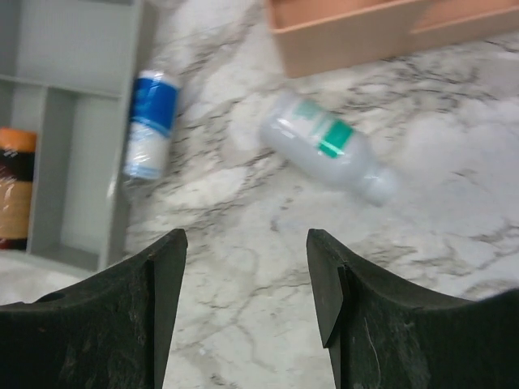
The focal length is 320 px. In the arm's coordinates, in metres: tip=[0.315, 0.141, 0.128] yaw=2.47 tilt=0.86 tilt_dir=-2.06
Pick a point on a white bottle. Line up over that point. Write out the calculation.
White bottle: at (328, 146)
Where the gripper would land: (278, 212)
Offset right in the image ≈ 0.039 m
Offset up in the image ≈ 0.048 m
Image right, in the arm's axes = (cos(yaw), sin(yaw)) = (cos(2.47), sin(2.47)) = (-0.783, 0.622)
Image up, in the arm's axes = (-sin(yaw), cos(yaw)) = (-0.622, -0.783)
Move = offset right × image right + offset up × image up = 0.039 × (-0.783, 0.622) + 0.048 × (-0.622, -0.783) = (-0.060, -0.013) m
Goal = tip + move = (0.315, 0.141) + (-0.060, -0.013) = (0.255, 0.128) m
Distance to move = √((-0.060)² + (-0.013)²) = 0.061 m
Lined up before moving (within 0.02 m)? 0.061 ≥ 0.02, so no
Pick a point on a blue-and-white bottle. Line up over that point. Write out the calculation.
Blue-and-white bottle: at (150, 121)
Where the gripper would land: (278, 212)
Offset right in the image ≈ -0.091 m
Offset up in the image ≈ 0.071 m
Image right, in the arm's axes = (cos(yaw), sin(yaw)) = (cos(2.47), sin(2.47)) = (-0.783, 0.622)
Image up, in the arm's axes = (-sin(yaw), cos(yaw)) = (-0.622, -0.783)
Move = offset right × image right + offset up × image up = -0.091 × (-0.783, 0.622) + 0.071 × (-0.622, -0.783) = (0.027, -0.112) m
Goal = tip + move = (0.315, 0.141) + (0.027, -0.112) = (0.342, 0.029) m
Distance to move = √(0.027² + (-0.112)²) = 0.115 m
Lined up before moving (within 0.02 m)? 0.115 ≥ 0.02, so no
